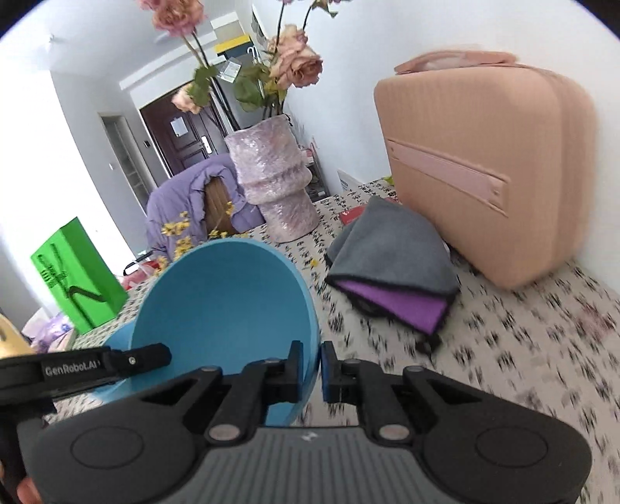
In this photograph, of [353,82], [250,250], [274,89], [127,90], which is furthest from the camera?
[127,90]

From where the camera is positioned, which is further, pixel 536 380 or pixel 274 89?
pixel 274 89

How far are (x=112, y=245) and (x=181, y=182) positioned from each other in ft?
6.594

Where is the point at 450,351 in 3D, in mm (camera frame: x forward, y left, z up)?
(255, -137, -70)

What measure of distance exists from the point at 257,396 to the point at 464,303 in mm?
291

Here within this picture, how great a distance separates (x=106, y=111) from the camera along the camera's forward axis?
8.266 ft

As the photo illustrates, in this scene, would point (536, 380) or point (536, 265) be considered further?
point (536, 265)

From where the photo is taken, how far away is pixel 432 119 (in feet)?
0.858

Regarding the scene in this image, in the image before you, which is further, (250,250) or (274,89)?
(274,89)

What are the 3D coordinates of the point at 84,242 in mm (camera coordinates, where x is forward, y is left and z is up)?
(549, 563, 95)

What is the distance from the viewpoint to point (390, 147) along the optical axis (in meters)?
0.400

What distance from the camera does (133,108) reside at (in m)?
3.381

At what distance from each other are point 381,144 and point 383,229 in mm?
601

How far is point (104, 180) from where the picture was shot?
92.03 inches

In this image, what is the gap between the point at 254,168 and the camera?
0.482 metres

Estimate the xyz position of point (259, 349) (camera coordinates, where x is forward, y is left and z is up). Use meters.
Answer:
(0.187, 0.034, -0.047)

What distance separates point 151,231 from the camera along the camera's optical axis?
1150 mm

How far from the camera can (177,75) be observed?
3375 mm

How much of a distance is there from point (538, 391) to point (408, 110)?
340 mm

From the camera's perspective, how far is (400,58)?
1.490 ft

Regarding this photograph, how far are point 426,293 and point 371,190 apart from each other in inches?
17.74

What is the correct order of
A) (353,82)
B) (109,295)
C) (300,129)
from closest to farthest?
(109,295) < (353,82) < (300,129)

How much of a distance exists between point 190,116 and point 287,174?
456.8 cm
